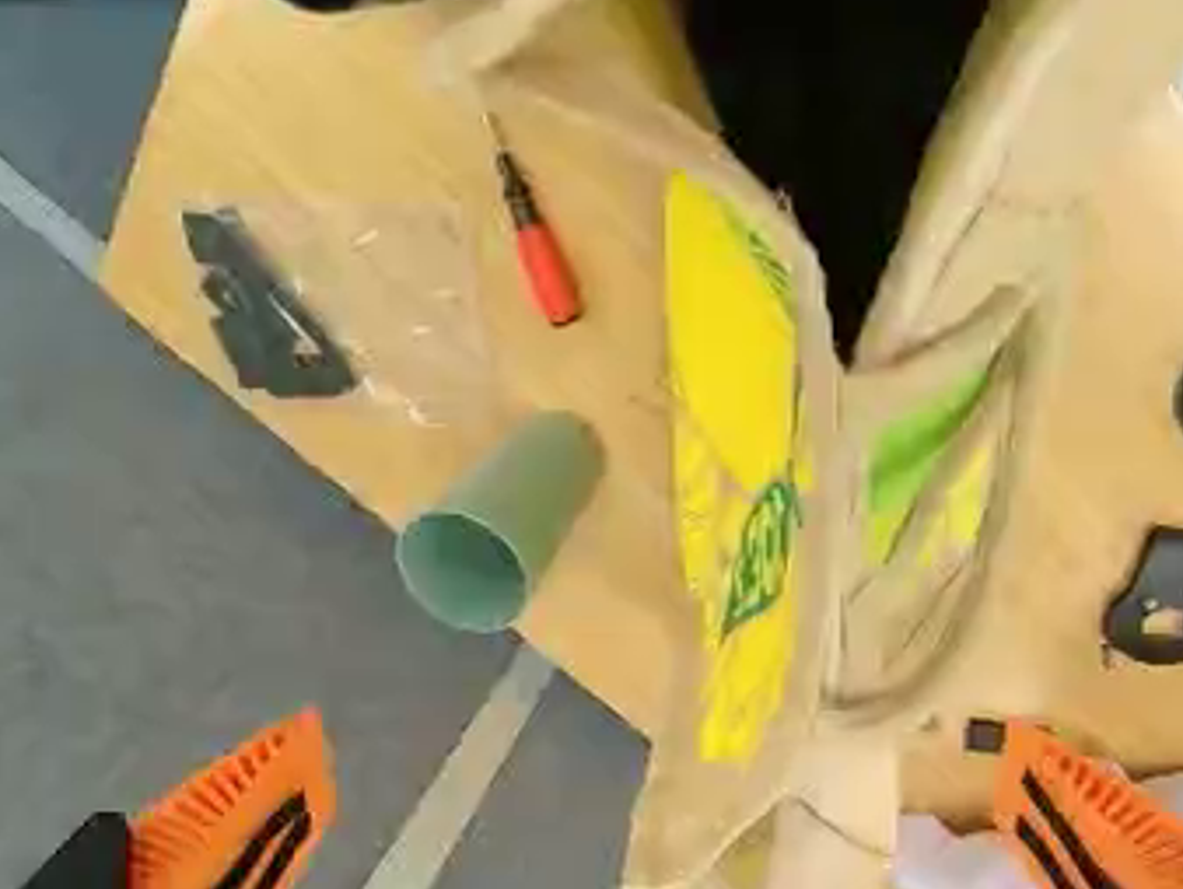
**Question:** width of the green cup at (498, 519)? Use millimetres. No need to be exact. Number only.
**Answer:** 74

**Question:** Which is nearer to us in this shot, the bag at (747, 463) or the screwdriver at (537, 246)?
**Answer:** bag

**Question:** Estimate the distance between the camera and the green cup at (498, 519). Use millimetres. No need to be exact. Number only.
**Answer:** 497

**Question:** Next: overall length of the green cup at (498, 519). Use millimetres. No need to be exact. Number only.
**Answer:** 173

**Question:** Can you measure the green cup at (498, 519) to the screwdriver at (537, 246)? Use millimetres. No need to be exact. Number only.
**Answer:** 190

